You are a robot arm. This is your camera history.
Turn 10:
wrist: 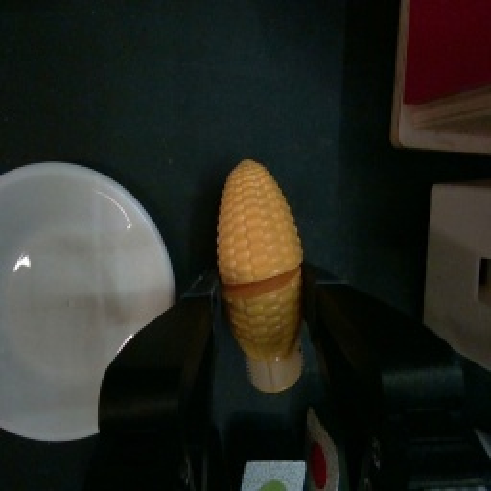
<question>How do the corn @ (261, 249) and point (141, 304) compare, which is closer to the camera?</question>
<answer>corn @ (261, 249)</answer>
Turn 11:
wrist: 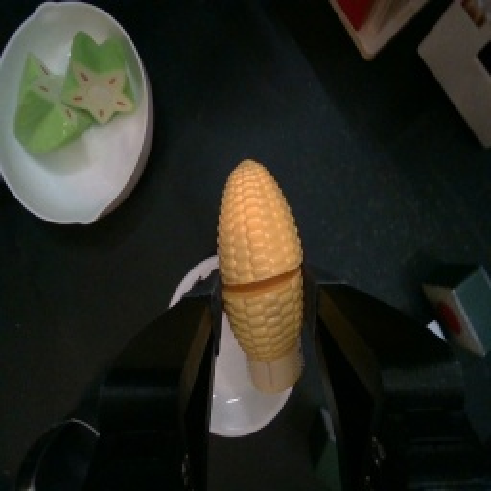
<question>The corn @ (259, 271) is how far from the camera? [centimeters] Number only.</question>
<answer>11.5</answer>
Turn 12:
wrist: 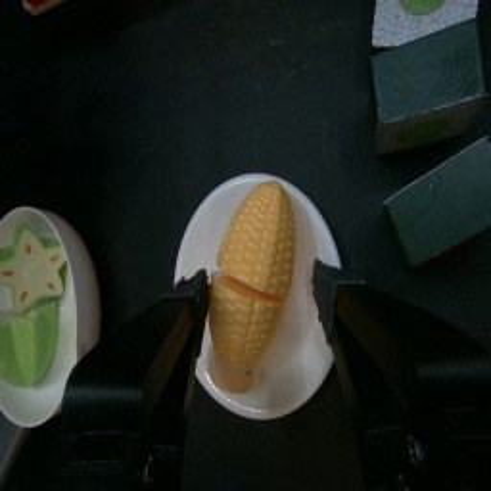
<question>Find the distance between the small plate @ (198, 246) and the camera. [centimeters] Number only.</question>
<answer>17.8</answer>
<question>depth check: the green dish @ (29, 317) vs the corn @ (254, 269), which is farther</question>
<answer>green dish</answer>
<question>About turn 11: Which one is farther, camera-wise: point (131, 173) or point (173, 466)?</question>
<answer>point (131, 173)</answer>
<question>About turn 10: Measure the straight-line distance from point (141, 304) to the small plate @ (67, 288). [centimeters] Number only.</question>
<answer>3.2</answer>
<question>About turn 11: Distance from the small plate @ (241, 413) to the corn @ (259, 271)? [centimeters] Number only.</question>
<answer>12.8</answer>
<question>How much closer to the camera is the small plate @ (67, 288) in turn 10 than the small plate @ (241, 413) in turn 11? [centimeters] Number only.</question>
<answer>7.9</answer>
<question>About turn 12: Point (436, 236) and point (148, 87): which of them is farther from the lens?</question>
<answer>point (148, 87)</answer>
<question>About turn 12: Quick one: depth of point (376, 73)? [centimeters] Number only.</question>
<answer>11.4</answer>
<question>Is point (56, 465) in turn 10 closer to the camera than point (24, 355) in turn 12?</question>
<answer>yes</answer>
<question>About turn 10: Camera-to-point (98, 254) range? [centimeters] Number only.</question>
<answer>13.5</answer>
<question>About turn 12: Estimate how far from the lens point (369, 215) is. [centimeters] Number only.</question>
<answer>14.6</answer>
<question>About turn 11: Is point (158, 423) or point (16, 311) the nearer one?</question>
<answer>point (158, 423)</answer>
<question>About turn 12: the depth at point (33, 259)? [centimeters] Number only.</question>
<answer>20.3</answer>
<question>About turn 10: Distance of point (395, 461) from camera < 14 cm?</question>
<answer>yes</answer>
